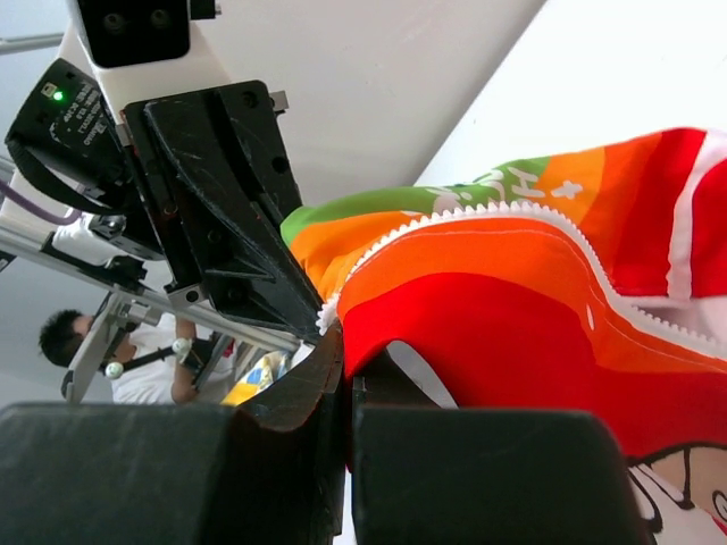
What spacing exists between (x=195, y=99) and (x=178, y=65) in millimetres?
25

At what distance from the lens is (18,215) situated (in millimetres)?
677

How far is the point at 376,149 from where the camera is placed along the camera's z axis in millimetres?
762

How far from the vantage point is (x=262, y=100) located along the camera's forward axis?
0.20 metres

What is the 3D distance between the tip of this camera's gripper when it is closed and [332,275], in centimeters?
2.6

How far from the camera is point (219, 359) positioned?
4.611 feet

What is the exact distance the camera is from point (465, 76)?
0.72 meters

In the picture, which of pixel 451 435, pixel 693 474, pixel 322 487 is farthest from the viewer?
pixel 693 474

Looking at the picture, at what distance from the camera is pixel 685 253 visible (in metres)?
0.30

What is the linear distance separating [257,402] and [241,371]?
1127 millimetres

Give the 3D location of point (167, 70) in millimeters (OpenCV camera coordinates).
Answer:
(-91, -88, 196)

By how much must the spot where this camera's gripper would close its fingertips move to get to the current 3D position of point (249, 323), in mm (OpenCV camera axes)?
(-52, 6, 58)

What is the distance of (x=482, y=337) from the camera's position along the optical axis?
104mm

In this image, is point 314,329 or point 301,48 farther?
point 301,48

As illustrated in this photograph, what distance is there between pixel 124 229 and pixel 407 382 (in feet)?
0.95

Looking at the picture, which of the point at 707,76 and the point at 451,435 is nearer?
the point at 451,435

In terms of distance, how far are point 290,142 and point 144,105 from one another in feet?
1.85

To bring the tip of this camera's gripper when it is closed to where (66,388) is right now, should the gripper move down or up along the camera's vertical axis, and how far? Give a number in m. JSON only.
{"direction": "down", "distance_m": 0.195}

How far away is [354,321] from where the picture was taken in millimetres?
112

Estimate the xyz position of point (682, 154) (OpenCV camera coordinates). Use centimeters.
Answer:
(22.3, -8.3, 31.9)

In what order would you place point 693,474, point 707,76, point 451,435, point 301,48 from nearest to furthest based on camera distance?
point 451,435 → point 693,474 → point 707,76 → point 301,48

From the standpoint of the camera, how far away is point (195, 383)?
142.5 cm

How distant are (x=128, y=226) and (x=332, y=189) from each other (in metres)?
0.50

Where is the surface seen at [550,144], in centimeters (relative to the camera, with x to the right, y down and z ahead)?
(20.3, -14.3, 51.0)

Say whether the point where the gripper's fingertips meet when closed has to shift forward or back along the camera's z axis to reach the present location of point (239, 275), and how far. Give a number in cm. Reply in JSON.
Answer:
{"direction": "forward", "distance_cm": 5.0}

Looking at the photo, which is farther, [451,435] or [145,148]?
[145,148]

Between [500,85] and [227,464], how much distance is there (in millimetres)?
732
